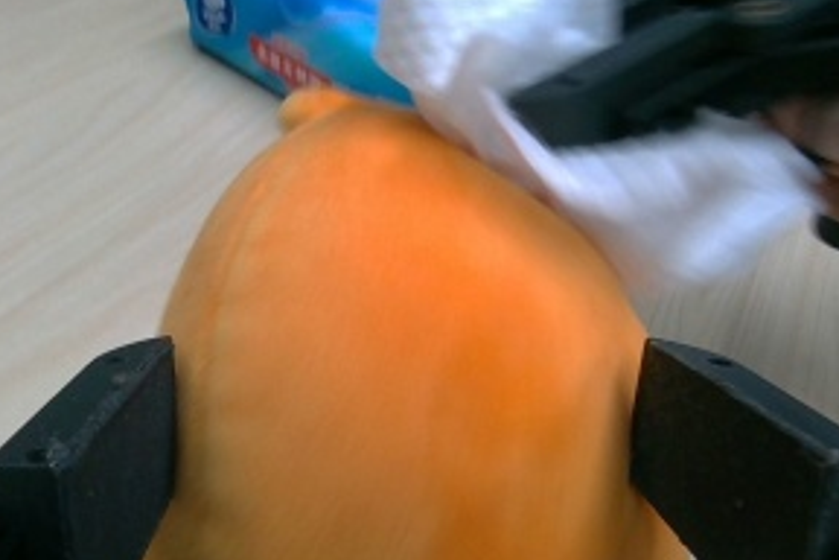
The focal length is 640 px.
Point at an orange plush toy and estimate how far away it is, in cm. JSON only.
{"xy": [412, 535], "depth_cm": 8.6}
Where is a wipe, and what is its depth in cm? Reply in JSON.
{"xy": [686, 196], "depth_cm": 12.0}
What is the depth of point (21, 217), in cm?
26.6
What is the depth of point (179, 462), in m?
0.09
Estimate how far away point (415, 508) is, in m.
0.09
